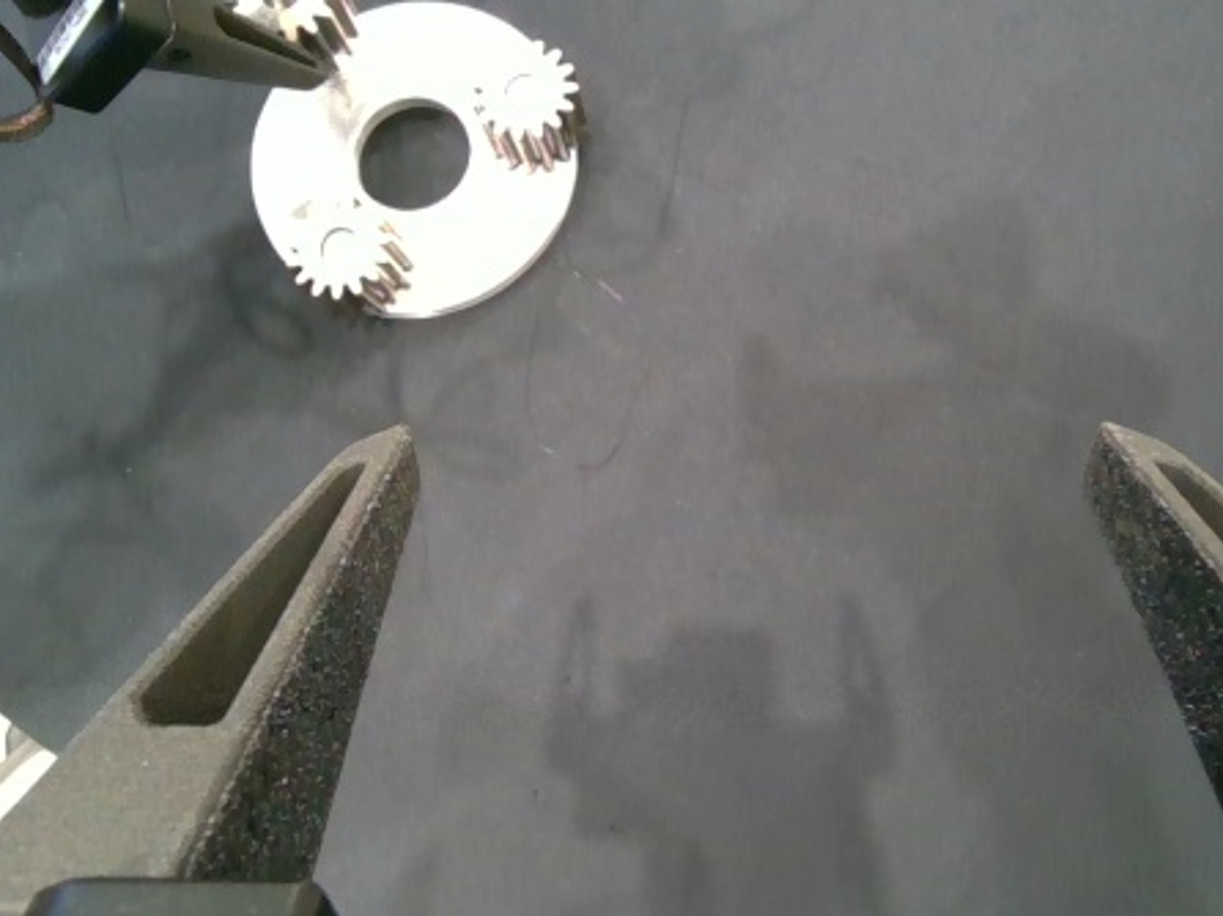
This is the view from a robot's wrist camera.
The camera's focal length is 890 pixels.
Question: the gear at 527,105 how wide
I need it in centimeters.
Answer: 4.2 centimeters or so.

